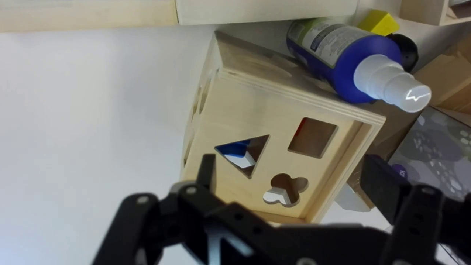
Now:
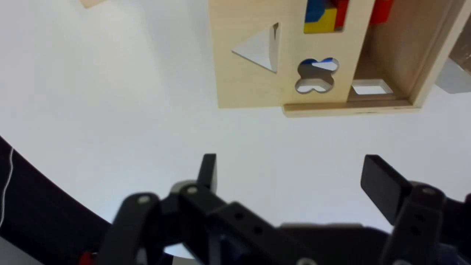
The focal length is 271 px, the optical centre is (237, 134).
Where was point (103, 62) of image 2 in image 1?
out of view
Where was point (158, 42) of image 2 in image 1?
[57, 90]
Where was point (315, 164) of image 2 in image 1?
hidden
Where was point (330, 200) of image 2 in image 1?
out of view
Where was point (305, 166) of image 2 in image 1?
hidden
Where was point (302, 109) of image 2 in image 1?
hidden
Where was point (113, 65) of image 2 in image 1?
out of view
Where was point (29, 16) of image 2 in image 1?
out of view
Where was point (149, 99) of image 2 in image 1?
[28, 148]
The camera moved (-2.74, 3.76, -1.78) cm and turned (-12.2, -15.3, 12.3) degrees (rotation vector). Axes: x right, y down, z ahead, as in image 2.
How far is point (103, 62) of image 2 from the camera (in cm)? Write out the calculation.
Match in image 1: out of view, so can't triangulate
Depth ≈ 37.4 cm
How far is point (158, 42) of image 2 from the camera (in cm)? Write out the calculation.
Match in image 1: (57, 90)
Lens distortion: small
Without the rotation = (57, 90) rotated by (12.2, 15.3, -12.3) degrees = (132, 67)
Parallax in x = 132 − 158 = -26 px
Pixels from centre = 132 − 237 = -105 px
Depth = (focal length × move right − pixels from centre × move ahead) / parallax = (271 × (-2.74) − (-105) × (-1.78)) / (-26) = (-742.54 − 186.9) / (-26) = -929.44 / (-26) = 35.7 cm
